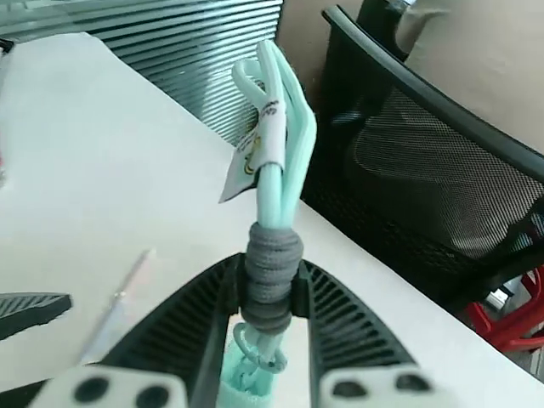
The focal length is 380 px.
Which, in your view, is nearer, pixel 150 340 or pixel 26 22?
pixel 150 340

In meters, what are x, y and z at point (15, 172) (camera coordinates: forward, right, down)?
(0.459, -0.317, -0.038)

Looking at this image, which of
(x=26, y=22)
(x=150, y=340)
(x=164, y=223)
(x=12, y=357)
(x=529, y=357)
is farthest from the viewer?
(x=529, y=357)

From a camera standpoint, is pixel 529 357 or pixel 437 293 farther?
pixel 529 357

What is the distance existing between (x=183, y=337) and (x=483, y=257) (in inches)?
25.92

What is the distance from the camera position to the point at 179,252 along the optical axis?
0.461 meters

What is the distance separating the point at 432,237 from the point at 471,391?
26.9 centimetres

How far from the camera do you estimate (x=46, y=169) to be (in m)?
0.476

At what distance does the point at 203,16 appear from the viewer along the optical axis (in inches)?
36.82

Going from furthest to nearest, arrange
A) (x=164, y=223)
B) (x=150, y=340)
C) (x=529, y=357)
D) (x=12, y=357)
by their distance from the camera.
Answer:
(x=529, y=357) > (x=164, y=223) > (x=12, y=357) > (x=150, y=340)

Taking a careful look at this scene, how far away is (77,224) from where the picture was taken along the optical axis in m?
0.442

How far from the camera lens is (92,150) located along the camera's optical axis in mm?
518

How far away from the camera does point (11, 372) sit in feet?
1.090

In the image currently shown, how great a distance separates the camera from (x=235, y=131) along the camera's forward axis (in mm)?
1357

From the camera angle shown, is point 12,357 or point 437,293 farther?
point 437,293

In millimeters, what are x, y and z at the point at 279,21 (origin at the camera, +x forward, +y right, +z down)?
(1068, -4, -507)

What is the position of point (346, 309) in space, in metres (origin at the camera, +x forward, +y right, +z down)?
(0.107, 0.018, 0.029)

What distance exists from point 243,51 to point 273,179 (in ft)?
3.582

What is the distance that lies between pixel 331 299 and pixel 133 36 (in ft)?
2.867

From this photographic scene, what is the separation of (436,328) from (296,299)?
0.424 meters

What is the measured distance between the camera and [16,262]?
1.292ft

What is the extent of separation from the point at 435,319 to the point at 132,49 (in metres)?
0.790

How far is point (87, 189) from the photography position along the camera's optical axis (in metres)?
0.476
